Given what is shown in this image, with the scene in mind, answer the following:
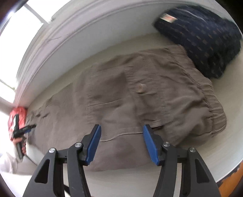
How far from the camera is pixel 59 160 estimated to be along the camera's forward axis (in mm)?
54

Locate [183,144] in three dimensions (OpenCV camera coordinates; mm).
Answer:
(95, 63, 110)

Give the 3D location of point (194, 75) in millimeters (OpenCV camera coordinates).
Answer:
(150, -56, 142)

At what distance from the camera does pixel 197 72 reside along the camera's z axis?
14.5cm

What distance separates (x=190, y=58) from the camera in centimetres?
16.5

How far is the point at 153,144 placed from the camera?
0.231ft

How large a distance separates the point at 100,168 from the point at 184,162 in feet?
0.433

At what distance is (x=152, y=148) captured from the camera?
0.229ft

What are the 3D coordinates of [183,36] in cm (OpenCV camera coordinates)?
(16.0, -17.1, 15.2)

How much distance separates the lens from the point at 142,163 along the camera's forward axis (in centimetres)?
11.8

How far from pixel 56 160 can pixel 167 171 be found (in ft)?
0.262

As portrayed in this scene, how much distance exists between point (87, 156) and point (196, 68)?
25.8 centimetres

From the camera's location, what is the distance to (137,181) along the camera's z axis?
0.117 metres

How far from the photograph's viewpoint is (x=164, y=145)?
0.065 meters

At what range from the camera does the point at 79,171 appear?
1.63 inches
